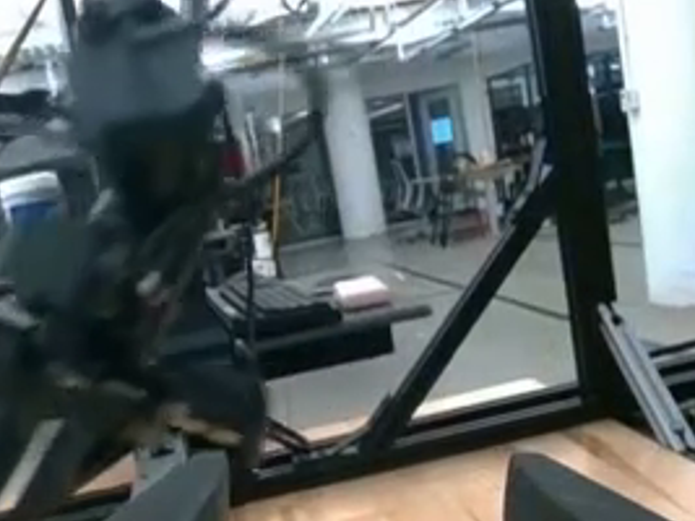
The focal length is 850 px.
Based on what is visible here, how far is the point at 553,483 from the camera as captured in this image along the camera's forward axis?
0.307 ft

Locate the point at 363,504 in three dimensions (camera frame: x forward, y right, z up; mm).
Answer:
(649, 12, -191)

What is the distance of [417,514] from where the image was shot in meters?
0.618

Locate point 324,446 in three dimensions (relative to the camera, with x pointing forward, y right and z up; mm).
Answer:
(748, -22, -168)

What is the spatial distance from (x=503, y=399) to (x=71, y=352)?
537 mm

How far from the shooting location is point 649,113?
11.334 ft

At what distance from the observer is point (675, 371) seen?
78.6 centimetres

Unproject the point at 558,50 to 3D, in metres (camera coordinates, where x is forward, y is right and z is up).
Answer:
(0.711, 0.169, 0.167)

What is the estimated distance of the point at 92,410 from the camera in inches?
13.69

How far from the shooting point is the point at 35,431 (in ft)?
1.121

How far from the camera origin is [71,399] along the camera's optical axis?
34.3cm

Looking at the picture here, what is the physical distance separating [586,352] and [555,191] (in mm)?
148

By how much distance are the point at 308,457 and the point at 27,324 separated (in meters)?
0.414

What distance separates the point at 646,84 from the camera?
3.442 meters

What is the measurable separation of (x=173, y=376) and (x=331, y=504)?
0.328m

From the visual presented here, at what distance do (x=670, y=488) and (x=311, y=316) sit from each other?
1.733 ft

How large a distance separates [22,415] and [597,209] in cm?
54.4

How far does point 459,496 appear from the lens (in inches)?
25.22
